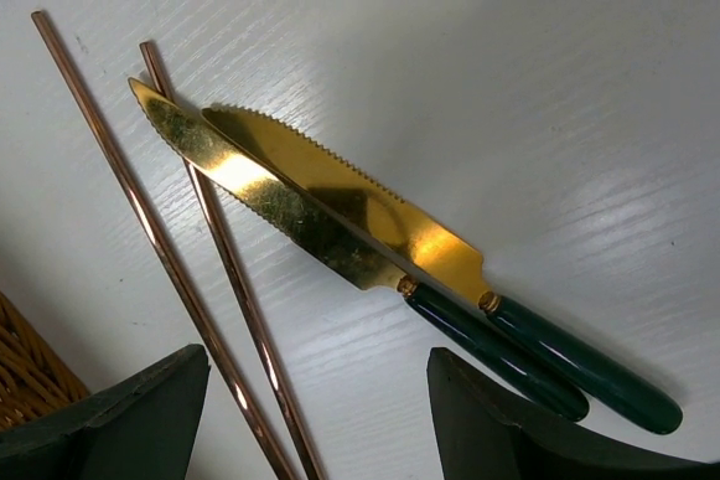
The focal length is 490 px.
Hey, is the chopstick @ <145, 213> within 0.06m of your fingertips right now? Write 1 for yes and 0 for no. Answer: 0
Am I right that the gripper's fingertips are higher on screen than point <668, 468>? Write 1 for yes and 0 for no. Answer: 1
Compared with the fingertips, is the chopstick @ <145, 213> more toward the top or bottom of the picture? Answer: top
